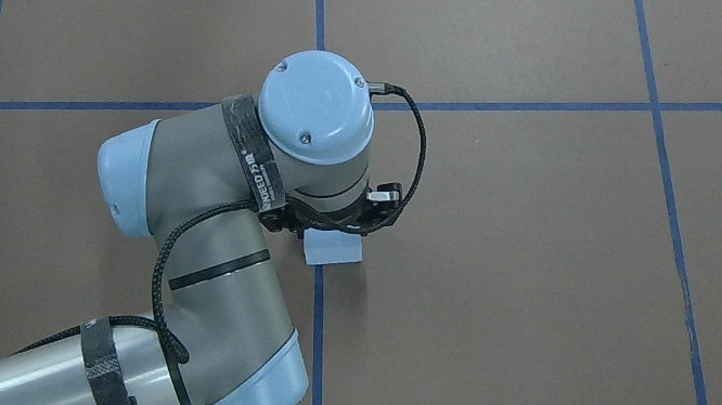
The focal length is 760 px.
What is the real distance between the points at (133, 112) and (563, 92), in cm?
51.2
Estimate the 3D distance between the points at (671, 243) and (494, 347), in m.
0.237
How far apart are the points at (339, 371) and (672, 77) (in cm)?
53.8
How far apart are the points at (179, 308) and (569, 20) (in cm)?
64.8
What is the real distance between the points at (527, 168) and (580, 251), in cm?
11.1
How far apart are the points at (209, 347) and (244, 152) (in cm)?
13.3
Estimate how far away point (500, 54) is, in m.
0.930
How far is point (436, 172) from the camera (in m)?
0.866
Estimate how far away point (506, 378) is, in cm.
79.0
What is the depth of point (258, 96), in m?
0.522
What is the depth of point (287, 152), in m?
0.520
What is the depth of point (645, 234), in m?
0.851
